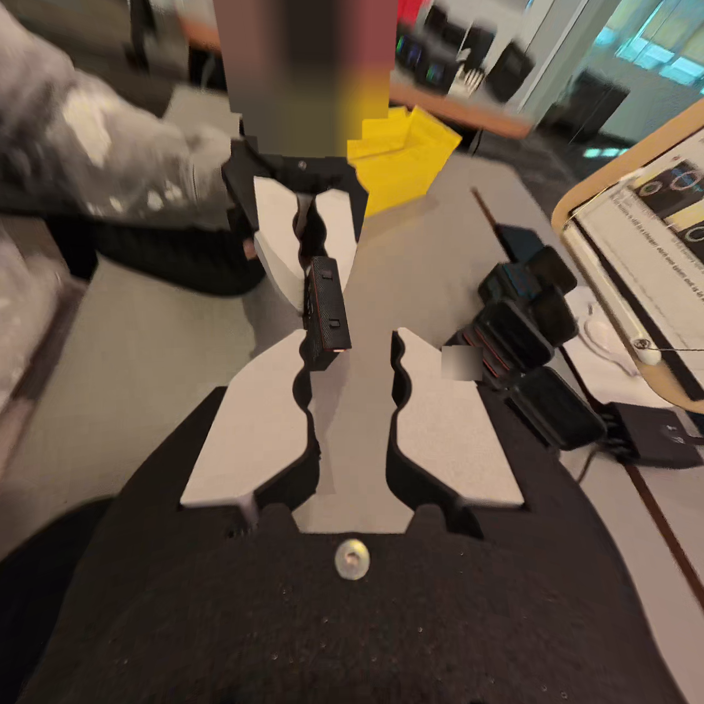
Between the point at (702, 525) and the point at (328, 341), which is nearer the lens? the point at (328, 341)
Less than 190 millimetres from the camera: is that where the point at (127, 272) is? no
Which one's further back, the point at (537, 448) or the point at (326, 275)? the point at (326, 275)
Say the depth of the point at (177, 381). 268 millimetres
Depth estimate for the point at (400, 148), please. 545 millimetres
